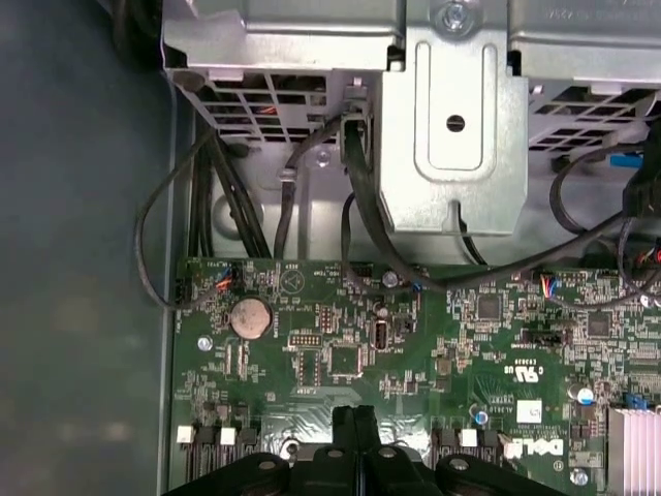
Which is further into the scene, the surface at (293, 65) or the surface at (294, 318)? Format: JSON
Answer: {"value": "surface at (294, 318)"}
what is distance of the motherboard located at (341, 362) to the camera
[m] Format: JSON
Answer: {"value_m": 0.212}
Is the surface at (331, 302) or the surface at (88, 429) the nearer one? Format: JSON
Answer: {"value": "surface at (88, 429)"}
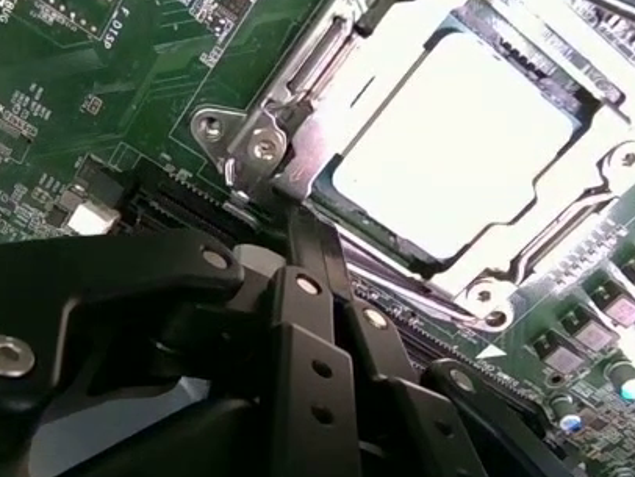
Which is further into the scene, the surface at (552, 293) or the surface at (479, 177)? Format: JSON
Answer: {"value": "surface at (552, 293)"}
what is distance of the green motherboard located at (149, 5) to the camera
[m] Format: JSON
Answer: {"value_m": 0.134}
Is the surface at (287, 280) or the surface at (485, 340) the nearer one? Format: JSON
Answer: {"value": "surface at (287, 280)"}
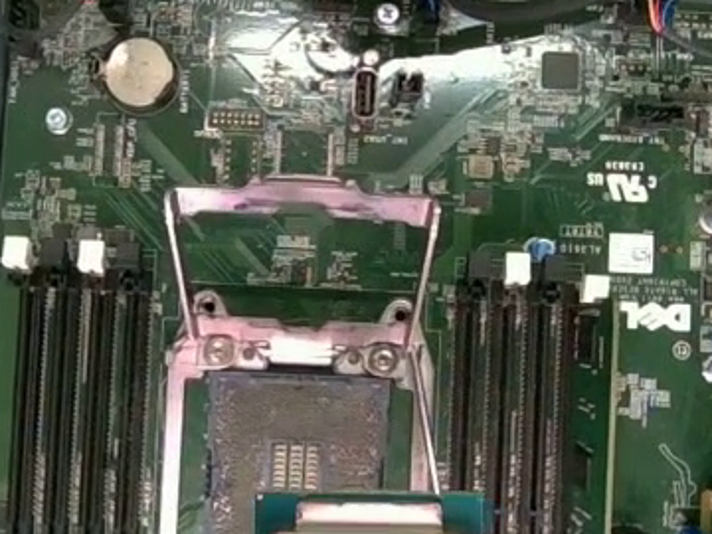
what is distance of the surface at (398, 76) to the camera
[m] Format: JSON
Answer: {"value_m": 0.222}
